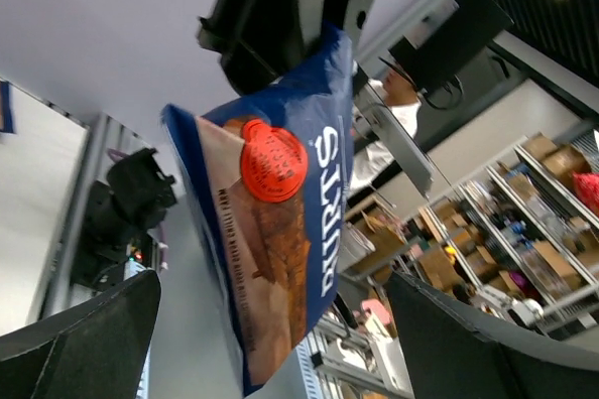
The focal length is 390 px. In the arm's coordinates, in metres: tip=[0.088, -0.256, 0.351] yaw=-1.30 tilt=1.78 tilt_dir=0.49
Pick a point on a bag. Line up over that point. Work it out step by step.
Bag: pixel (266, 159)
Going straight down, the gripper lands at: (275, 279)
Error right in the image ≈ -0.037 m
Error up in the image ≈ -0.002 m
Image right, in the arm's axes = (cos(yaw), sin(yaw)) = (cos(-1.30), sin(-1.30)) = (0.267, -0.964)
Image up, in the arm's axes = (-sin(yaw), cos(yaw)) = (0.964, 0.267)
Move = error right × image right + error up × image up = -0.037 × (0.267, -0.964) + (-0.002) × (0.964, 0.267) = (-0.012, 0.035) m
Target = tip + move = (0.088, -0.256) + (-0.012, 0.035) = (0.076, -0.221) m
Length of the move = √((-0.012)² + 0.035²) = 0.037 m
Lined up before the move (within 0.02 m)? 0.037 ≥ 0.02, so no
